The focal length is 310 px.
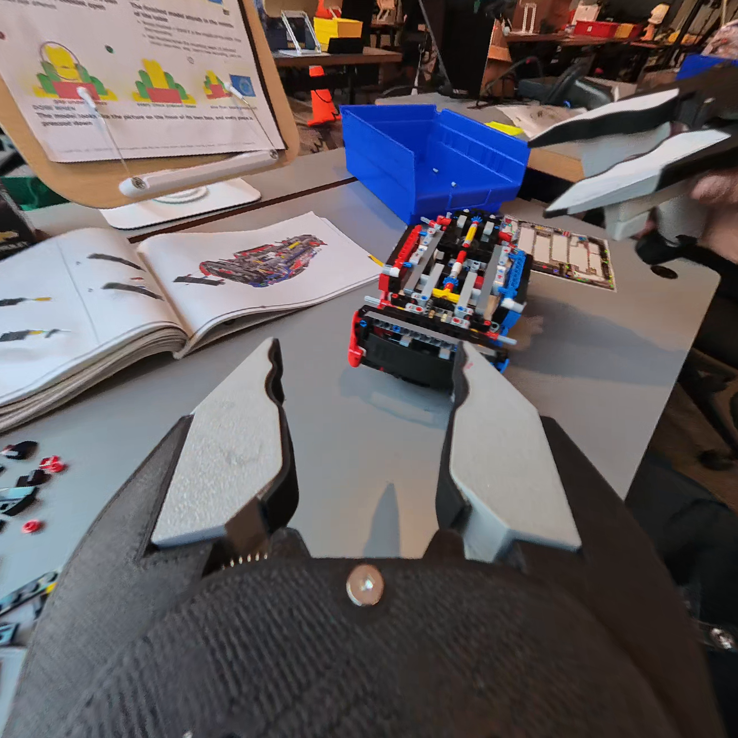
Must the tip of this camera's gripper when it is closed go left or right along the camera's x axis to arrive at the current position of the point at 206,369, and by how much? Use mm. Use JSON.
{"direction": "left", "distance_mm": 148}

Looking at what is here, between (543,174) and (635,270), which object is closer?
(635,270)

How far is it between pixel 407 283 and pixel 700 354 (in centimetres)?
150.4

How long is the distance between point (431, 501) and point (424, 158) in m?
0.737

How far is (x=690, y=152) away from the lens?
0.635ft

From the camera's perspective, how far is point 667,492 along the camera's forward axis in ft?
1.081

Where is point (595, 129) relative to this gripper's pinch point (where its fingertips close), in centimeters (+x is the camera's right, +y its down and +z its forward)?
(19.4, -18.9, 11.2)

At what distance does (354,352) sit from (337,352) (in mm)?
66

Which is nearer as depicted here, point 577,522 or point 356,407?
point 577,522

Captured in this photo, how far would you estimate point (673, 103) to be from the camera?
0.233 m

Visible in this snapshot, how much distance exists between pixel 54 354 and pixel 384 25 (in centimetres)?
578.5

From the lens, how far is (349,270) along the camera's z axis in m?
0.400

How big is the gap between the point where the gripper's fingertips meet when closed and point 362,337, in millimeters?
91

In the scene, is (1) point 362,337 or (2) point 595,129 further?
(2) point 595,129

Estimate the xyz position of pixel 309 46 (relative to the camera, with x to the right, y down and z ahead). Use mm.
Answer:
(-313, -1689, 1620)

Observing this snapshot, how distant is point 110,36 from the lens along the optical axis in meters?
0.333

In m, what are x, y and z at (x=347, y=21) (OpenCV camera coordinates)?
(-0.128, -2.039, 1.818)

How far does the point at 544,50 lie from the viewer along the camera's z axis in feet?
9.918

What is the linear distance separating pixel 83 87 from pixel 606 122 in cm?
50.7

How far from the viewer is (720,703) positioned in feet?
0.567

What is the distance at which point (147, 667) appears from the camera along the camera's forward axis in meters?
0.042

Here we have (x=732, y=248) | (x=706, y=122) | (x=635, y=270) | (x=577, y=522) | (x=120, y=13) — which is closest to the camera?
(x=577, y=522)

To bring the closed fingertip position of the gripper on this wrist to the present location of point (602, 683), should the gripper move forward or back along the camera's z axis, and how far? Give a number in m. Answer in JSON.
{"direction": "back", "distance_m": 0.112}

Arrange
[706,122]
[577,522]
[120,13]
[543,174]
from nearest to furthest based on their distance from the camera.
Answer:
[577,522] < [706,122] < [120,13] < [543,174]

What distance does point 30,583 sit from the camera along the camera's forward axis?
173 millimetres

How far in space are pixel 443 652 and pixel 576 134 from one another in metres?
0.378

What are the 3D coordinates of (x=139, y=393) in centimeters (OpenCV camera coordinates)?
(-19.4, 2.1, 26.2)
